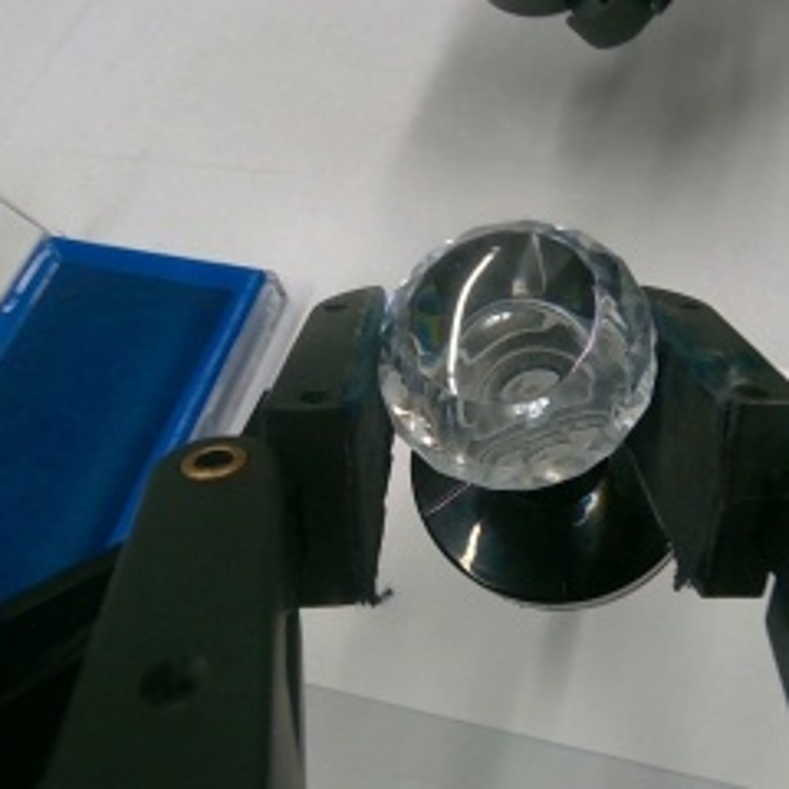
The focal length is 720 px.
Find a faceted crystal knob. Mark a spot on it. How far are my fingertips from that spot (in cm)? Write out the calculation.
Where the fingertips would meet: at (502, 364), depth ~ 10.8 cm
Faceted crystal knob: at (498, 415), depth ~ 9.3 cm
Ahead = object depth - fingertip depth = 9.3 - 10.8 = -1.5 cm
Right of the fingertips ~ -0.1 cm
Down from the fingertips ~ 0.7 cm
Straight-line distance = sqrt(ahead**2 + right**2 + down**2) = sqrt((-1.5)**2 + (-0.1)**2 + 0.7**2) = 1.7 cm
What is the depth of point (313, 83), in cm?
28.2
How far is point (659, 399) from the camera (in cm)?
10.1
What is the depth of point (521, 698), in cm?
17.0
